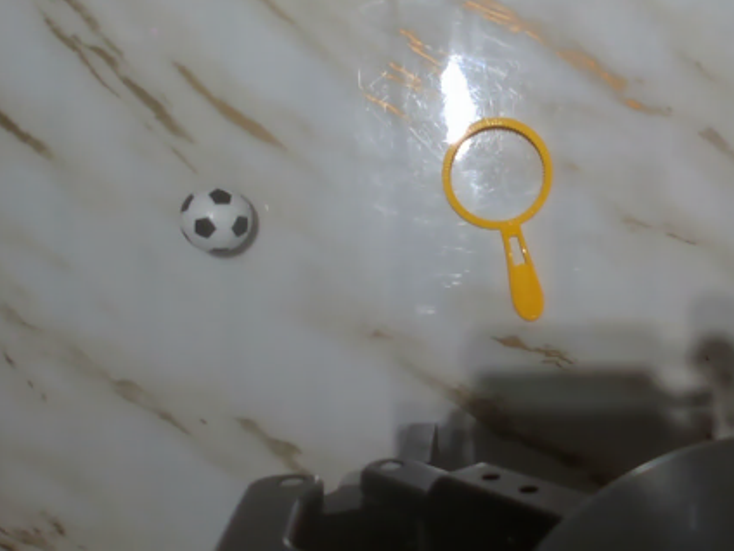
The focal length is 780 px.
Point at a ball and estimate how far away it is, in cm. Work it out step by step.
Position in the image: (218, 213)
Opposite edges: (218, 189), (218, 253)
Size in pixels = 253 - 189 = 64 px
Physical size ≈ 3.3 cm
Depth = focal length * physical size / size in pixels = 780 * 3.3 / 64 = 40.2 cm
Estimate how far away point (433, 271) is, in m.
0.428
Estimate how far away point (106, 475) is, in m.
0.430
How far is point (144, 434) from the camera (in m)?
0.430
